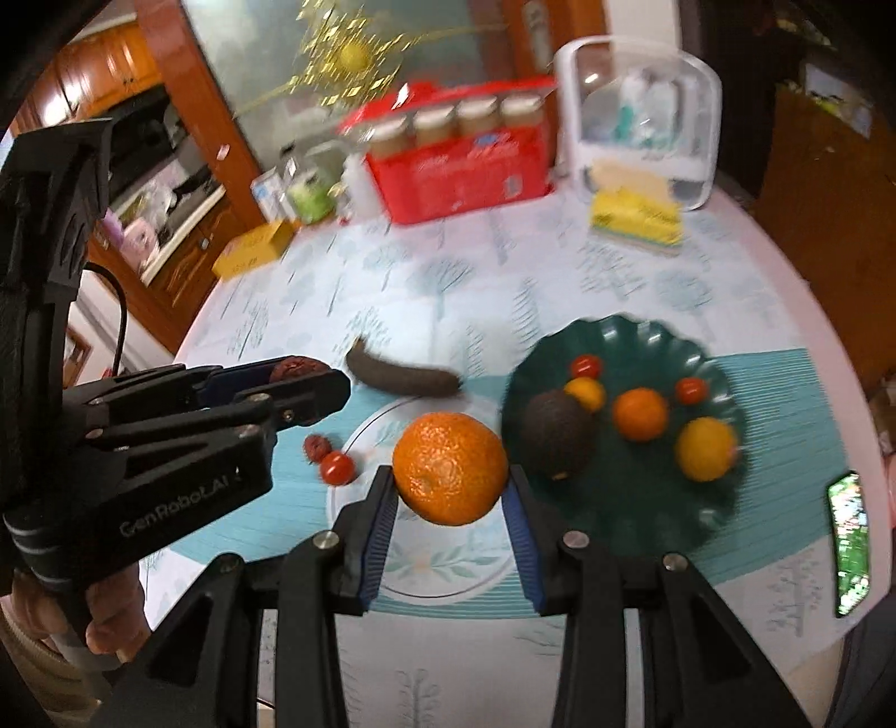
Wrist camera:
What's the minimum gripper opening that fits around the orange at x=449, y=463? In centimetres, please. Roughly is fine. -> around 4 cm
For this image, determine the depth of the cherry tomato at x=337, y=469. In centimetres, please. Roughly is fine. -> around 30 cm
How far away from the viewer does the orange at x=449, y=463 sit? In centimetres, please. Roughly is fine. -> around 10 cm
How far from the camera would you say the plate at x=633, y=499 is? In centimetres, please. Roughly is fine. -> around 24 cm
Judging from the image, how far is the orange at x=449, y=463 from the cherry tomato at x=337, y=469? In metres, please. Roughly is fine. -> around 0.22 m
